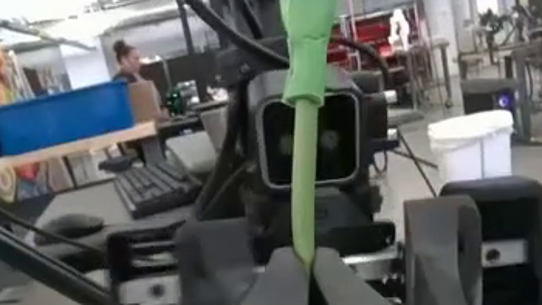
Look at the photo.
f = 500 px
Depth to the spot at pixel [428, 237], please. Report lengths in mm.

187

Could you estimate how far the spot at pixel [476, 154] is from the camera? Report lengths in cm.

284.3

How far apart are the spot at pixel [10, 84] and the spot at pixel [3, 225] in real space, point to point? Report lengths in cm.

351.4

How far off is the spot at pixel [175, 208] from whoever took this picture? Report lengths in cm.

92.6

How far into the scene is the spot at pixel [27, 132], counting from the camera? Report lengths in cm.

219.8

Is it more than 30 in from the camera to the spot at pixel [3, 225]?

nope

